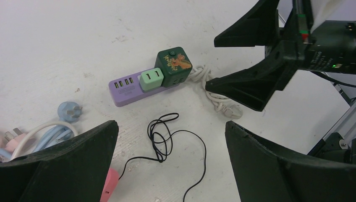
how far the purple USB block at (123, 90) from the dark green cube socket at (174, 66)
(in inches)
Approximately 4.5 in

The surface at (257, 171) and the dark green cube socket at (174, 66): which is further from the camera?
The dark green cube socket at (174, 66)

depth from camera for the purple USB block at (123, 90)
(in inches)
Approximately 14.4 in

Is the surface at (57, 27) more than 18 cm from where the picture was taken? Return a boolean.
True

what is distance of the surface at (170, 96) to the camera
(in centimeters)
Approximately 42.3 cm

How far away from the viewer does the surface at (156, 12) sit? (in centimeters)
Approximately 48.7 cm

